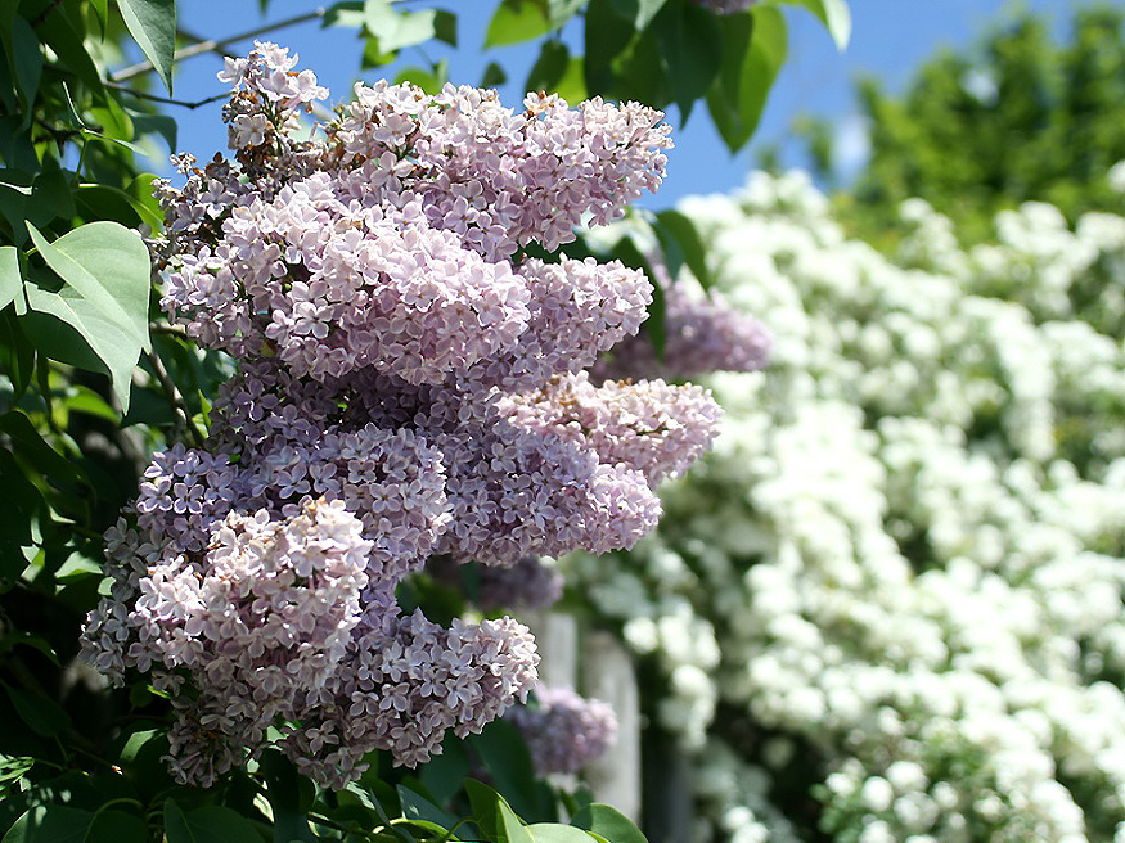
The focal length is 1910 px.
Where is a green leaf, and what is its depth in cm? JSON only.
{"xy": [103, 293], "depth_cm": 75.2}
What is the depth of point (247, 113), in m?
0.853
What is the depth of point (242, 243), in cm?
79.2
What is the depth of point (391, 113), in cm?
82.6
